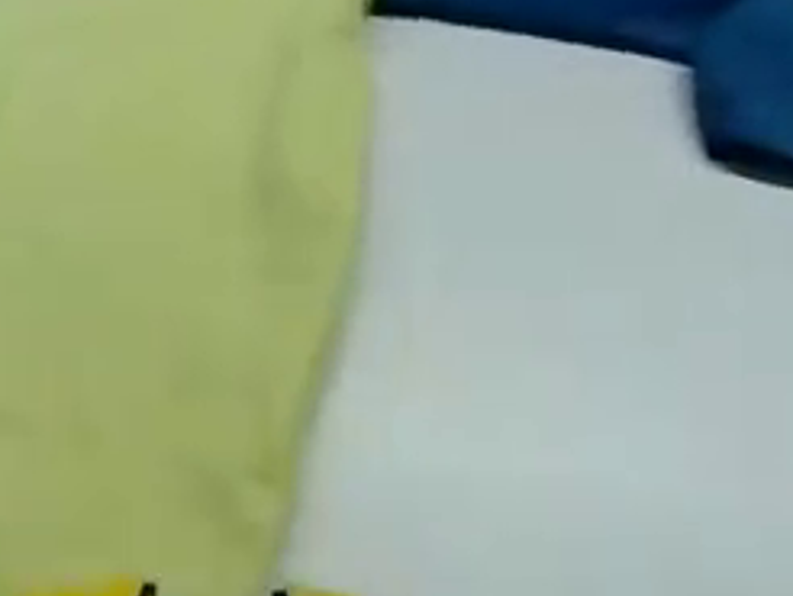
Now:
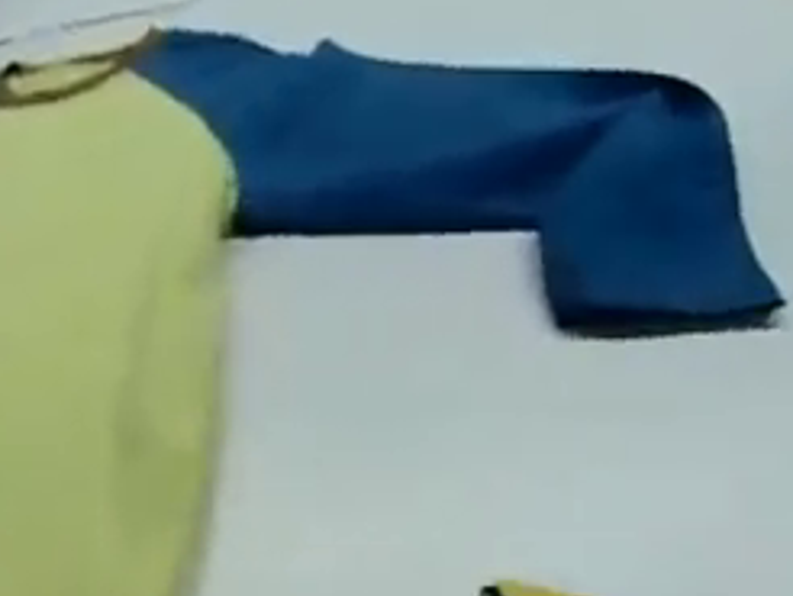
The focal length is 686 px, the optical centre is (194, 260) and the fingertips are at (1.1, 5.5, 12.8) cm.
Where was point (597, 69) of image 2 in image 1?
out of view
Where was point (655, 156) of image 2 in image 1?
out of view
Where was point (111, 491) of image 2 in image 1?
[240, 253]
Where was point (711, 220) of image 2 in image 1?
out of view
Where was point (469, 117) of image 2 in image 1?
out of view
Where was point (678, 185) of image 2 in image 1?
out of view
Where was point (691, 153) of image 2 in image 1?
out of view
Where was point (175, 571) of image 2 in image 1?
[321, 343]
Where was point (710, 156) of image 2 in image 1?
out of view
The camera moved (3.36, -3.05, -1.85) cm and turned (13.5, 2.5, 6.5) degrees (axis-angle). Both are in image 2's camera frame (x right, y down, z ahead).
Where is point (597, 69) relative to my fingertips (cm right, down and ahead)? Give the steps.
Same point in image 1: out of view, so can't triangulate
Depth by eye ≈ 27.0 cm
Right of the camera ≈ 18.7 cm
Down from the camera ≈ -8.9 cm
From the fingertips = (right, down, depth) - fingertips = (18.7, -8.9, 27.0) - (1.1, 5.5, 12.8) = (17.6, -14.4, 14.2) cm
Between the fingers? no
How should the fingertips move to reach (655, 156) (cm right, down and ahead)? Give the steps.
Same point in image 1: out of view, so can't triangulate
Depth by eye ≈ 22.5 cm
Right of the camera ≈ 18.3 cm
Down from the camera ≈ -4.1 cm
From the fingertips = (right, down, depth) - fingertips = (18.3, -4.1, 22.5) - (1.1, 5.5, 12.8) = (17.2, -9.6, 9.7) cm
Between the fingers? no
